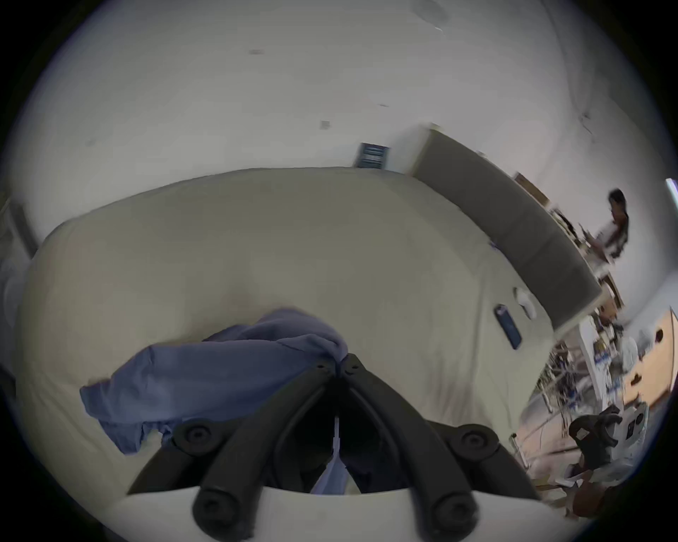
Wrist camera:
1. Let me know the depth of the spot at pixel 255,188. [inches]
About 23.0 in
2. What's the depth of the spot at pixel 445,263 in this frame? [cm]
About 55.9 cm
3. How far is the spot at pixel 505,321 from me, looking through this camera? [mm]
About 473 mm
